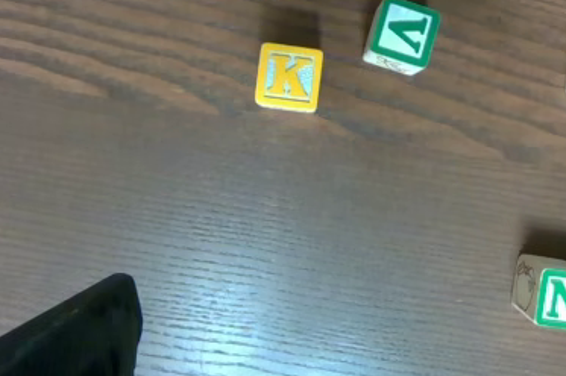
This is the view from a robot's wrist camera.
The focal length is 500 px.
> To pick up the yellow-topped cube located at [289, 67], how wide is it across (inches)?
1.2 inches
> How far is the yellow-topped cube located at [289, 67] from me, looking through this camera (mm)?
240 millimetres
